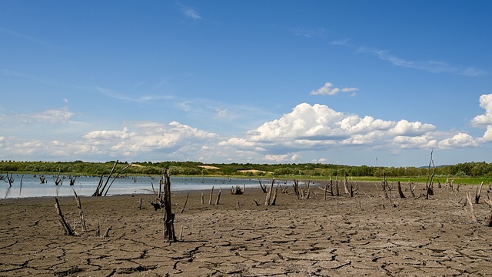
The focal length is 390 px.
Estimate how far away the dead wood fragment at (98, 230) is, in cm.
885.2
